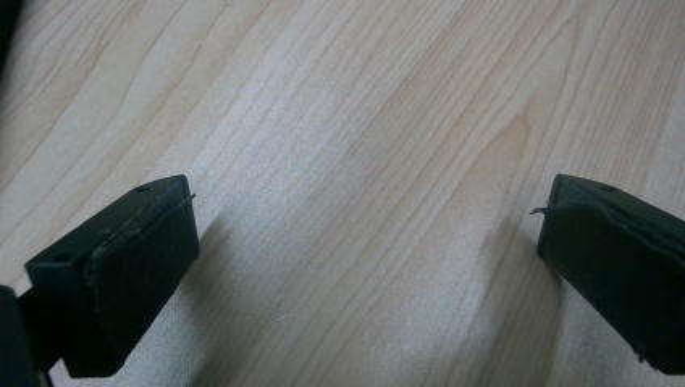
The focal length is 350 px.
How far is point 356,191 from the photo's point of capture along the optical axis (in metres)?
0.102

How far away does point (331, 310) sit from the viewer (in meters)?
0.090

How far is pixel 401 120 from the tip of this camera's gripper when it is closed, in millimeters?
27

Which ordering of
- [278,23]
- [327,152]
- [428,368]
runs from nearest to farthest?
[428,368] → [327,152] → [278,23]

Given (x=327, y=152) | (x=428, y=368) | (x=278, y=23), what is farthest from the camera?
(x=278, y=23)

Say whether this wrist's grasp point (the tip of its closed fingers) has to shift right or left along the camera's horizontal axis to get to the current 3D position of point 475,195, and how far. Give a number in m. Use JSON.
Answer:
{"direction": "right", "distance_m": 0.029}

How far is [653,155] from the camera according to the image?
0.108 m

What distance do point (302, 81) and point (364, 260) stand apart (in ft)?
0.207

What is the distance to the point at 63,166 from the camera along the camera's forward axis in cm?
10.5

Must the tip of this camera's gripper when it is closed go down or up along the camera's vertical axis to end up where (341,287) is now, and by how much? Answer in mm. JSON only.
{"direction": "down", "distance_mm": 23}

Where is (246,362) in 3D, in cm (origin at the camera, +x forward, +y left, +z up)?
(8.5, 2.4, -4.1)

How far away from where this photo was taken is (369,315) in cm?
8.9

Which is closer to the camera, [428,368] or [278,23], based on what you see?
[428,368]

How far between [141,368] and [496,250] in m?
0.096

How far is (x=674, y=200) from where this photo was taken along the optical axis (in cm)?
10.2

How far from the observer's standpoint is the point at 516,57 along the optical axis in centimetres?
12.2

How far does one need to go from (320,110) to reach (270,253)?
4.8cm

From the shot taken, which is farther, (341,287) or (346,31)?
(346,31)

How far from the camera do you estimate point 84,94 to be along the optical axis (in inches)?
4.55

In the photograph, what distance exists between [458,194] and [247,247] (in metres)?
0.062

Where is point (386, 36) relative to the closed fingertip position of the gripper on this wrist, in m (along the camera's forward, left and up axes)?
(0.014, -0.006, 0.058)

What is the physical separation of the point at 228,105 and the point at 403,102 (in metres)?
0.057

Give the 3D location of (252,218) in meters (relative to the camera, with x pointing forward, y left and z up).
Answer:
(0.099, 0.025, -0.007)

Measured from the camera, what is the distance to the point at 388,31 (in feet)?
0.414

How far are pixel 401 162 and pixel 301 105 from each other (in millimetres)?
37

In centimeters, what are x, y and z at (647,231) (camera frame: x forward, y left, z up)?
(6.0, -5.3, -0.7)
